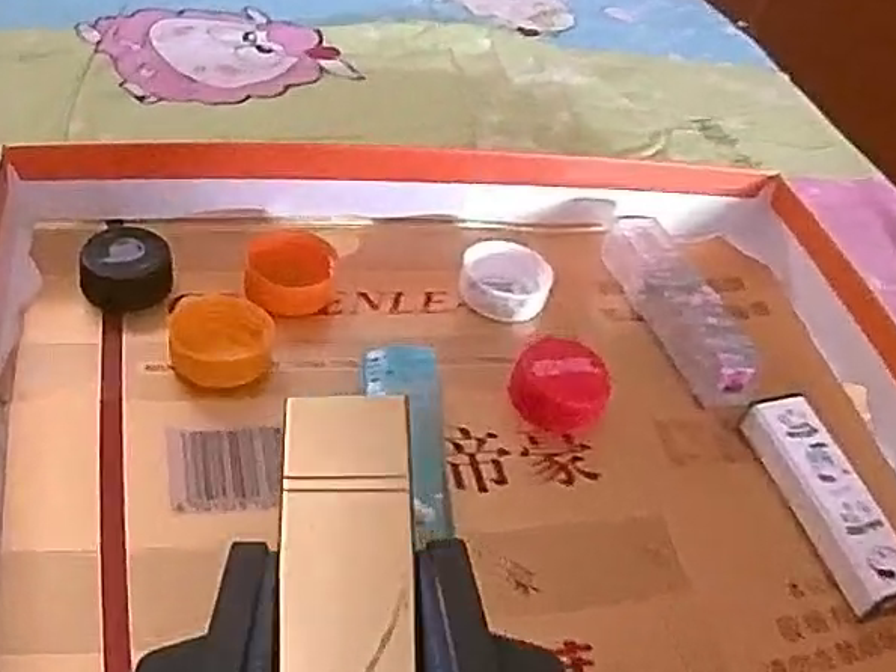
> Suppose the camera faces due south. Is the black cap at <122, 265> on the east or west side of the red cap at <557, 381>?
East
> If the black cap at <122, 265> were nudged slightly leftward in the image, would it get farther sideways from the gold lighter?
Yes
> If the gold lighter is ranked as less distant from the camera than the black cap at <122, 265>, is that ranking wrong or correct?
Correct
> If the wrist camera were rolled a full turn about its viewing axis before the shot, which side of the gold lighter would the red cap at <557, 381> appear on, right or left?
Right
